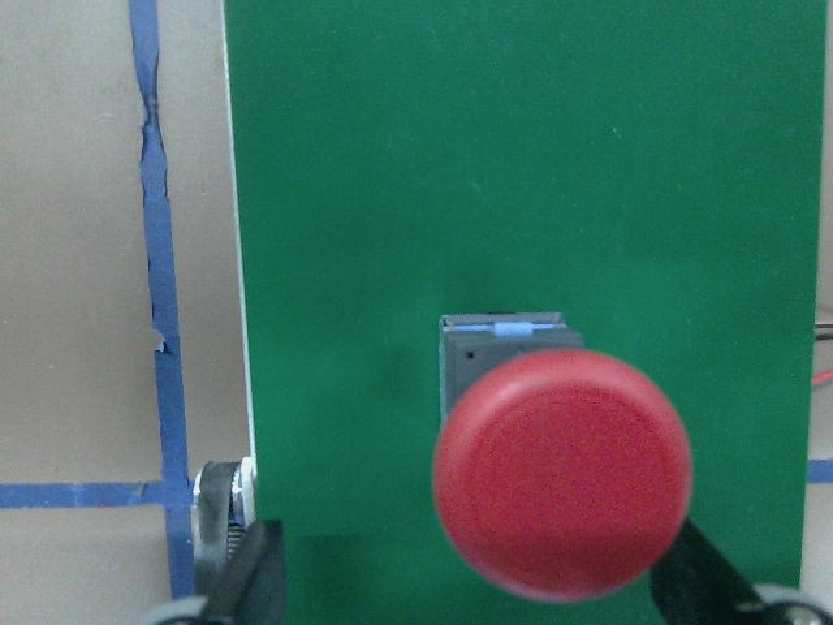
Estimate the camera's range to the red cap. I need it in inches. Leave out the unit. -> 3.9
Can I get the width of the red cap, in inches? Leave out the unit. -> 1.7
